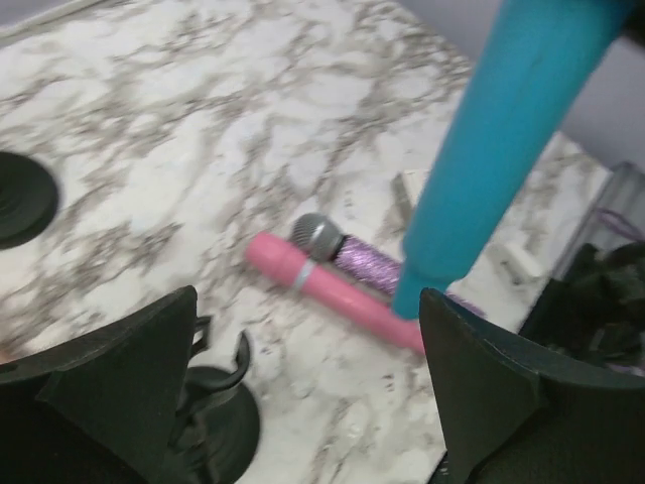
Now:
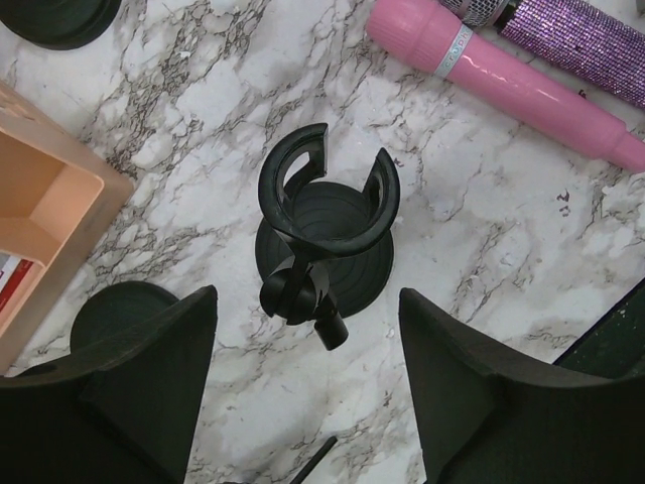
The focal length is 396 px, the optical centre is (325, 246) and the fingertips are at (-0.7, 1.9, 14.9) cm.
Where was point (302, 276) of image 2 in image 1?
[187, 415]
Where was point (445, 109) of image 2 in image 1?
[301, 312]
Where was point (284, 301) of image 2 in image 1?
[174, 435]
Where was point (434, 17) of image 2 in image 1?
[290, 252]
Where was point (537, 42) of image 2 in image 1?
[356, 272]
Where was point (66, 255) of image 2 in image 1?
out of view
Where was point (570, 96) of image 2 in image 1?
[380, 306]
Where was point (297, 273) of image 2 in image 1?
[184, 413]
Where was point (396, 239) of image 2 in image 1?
[264, 415]
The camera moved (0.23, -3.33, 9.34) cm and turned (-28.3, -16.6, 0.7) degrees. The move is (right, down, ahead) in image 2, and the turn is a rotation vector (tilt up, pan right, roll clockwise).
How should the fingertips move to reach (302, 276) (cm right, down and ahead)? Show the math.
Same point in image 1: (187, 415)
Lens distortion: small
With the camera's turn undone = (187, 415) rotated by (28.3, 16.6, -0.7) degrees = (315, 207)
Parallax in y = 207 − 276 = -69 px
Pixels from centre = 207 − 246 = -39 px
Depth = (focal length × move down − pixels from centre × move ahead) ÷ parallax = (396 × (-3.33) − (-39) × 9.34) ÷ (-69) = (-1318.68 − (-364.26)) ÷ (-69) = -954.42 ÷ (-69) = 13.8 cm
Right of the camera = (x − centre x) × depth ÷ focal length = (302 − 325) × 13.8 ÷ 396 = -0.8 cm
Down from the camera = (y − centre y) × depth ÷ focal length = (276 − 246) × 13.8 ÷ 396 = 1.0 cm
From the fingertips = (right, down, depth) − fingertips = (-0.8, 1.0, 13.8) − (-0.7, 1.9, 14.9) = (-0.1, -0.9, -1.1) cm
Between the fingers? maybe
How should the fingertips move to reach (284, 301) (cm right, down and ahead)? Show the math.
Same point in image 1: (174, 435)
Lens distortion: small
With the camera's turn undone = (174, 435) rotated by (28.3, 16.6, -0.7) degrees = (306, 222)
Parallax in y = 222 − 301 = -79 px
Pixels from centre = 222 − 246 = -24 px
Depth = (focal length × move down − pixels from centre × move ahead) ÷ parallax = (396 × (-3.33) − (-24) × 9.34) ÷ (-79) = (-1318.68 − (-224.16)) ÷ (-79) = -1094.52 ÷ (-79) = 13.9 cm
Right of the camera = (x − centre x) × depth ÷ focal length = (284 − 325) × 13.9 ÷ 396 = -1.4 cm
Down from the camera = (y − centre y) × depth ÷ focal length = (301 − 246) × 13.9 ÷ 396 = 1.9 cm
From the fingertips = (right, down, depth) − fingertips = (-1.4, 1.9, 13.9) − (-0.7, 1.9, 14.9) = (-0.7, 0.0, -1.0) cm
Between the fingers? yes
